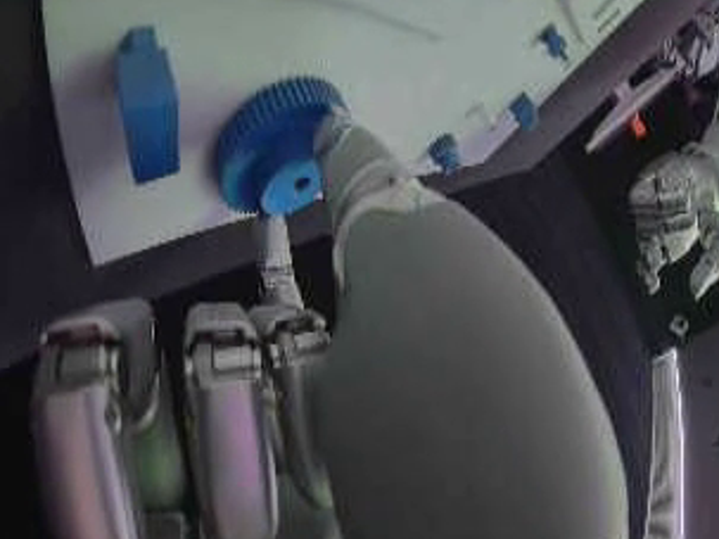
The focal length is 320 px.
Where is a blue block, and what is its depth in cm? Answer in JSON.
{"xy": [148, 100], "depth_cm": 5.5}
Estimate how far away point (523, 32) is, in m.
0.16
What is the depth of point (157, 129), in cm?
6.0
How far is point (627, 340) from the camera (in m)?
1.63
